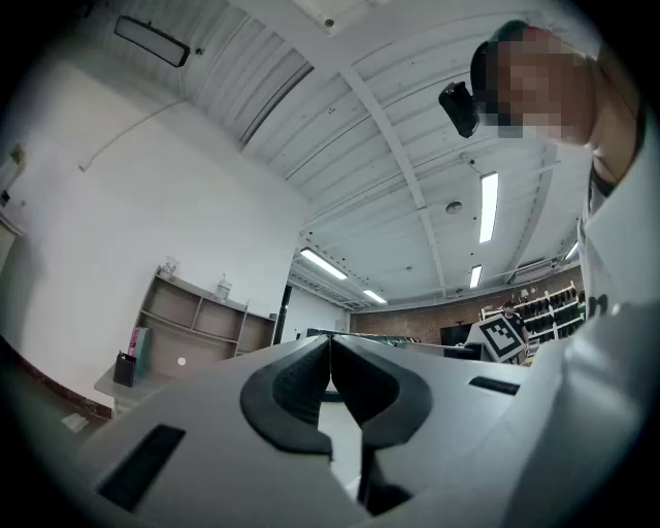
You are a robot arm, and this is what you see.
Prompt: Give me the depth of pixel <372, 165>. No need to be exact. Spell it out.
Response: One hundred sixty-four centimetres

Prompt: Which is nearest the camera out of pixel <472, 281> and pixel <396, 200>?
Response: Pixel <396, 200>

Prompt: Which one's further back, pixel <404, 279> or pixel <209, 193>?
Response: Pixel <404, 279>

Prompt: What's the straight distance from pixel <472, 281> over to pixel <404, 279>? No need to be exact. Spell it out.
Response: One hundred seventy-five centimetres

Prompt: Using depth, how far is pixel <329, 310> from pixel <337, 323>? No need to be exact. Spell it out.
Response: Sixty centimetres

Prompt: Pixel <329, 310> — depth? No need to be exact. Spell it out.
Response: Five hundred fifty-one centimetres

Prompt: what is distance of pixel <337, 323> to the camera
No need to be exact. Spell it out.
Response: Five hundred fifty-seven centimetres

